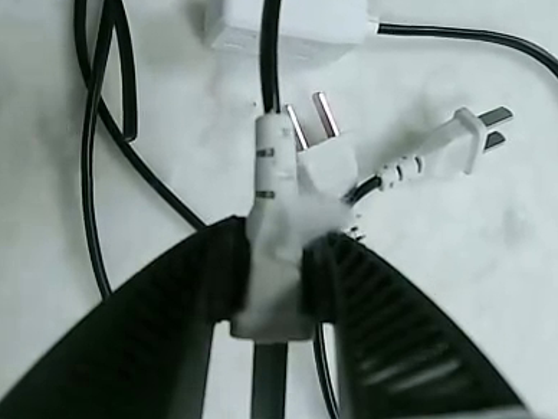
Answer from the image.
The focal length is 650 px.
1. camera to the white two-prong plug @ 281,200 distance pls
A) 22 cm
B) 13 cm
B) 13 cm
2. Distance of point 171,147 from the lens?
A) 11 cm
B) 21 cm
B) 21 cm
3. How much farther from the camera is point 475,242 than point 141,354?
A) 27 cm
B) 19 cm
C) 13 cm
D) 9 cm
C) 13 cm
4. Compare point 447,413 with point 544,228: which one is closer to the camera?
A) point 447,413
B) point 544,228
A) point 447,413
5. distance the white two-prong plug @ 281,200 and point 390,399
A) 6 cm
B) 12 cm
A) 6 cm
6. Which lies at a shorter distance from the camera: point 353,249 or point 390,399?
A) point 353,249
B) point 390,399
B) point 390,399
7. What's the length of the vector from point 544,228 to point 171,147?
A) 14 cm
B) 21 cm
A) 14 cm
